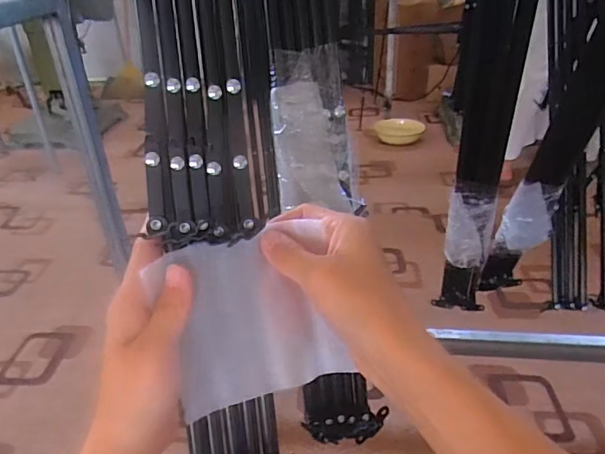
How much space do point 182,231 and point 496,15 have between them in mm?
370

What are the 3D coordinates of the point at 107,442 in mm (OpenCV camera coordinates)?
(-98, 108, 254)

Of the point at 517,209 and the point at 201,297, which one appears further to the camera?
the point at 517,209

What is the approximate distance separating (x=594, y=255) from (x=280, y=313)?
0.630 metres

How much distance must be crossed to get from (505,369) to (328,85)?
1.110m

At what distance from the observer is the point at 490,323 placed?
1.369 m

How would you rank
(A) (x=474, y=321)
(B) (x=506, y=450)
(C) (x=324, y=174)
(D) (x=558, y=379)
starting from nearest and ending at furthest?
(B) (x=506, y=450) < (C) (x=324, y=174) < (D) (x=558, y=379) < (A) (x=474, y=321)

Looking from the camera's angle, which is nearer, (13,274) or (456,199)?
(456,199)

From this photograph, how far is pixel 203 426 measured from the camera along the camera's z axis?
298mm

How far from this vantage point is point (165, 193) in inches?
11.35

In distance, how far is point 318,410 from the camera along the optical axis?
1.244 ft

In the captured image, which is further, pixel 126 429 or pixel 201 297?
pixel 201 297

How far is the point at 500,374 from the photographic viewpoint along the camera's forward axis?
1.221 meters

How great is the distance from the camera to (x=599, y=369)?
3.839ft

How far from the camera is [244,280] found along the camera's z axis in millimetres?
297

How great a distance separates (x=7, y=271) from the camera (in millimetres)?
1732

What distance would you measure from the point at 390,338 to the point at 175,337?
0.369 ft

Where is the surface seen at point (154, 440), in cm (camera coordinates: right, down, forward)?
(-7.8, 11.2, 26.6)

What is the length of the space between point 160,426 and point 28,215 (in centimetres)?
204.8

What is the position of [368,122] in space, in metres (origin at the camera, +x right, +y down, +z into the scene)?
(0.364, -0.578, 2.787)

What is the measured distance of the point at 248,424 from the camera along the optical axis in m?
0.311

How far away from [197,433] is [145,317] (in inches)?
3.12

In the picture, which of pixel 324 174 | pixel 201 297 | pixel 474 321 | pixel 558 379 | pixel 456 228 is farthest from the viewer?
pixel 474 321
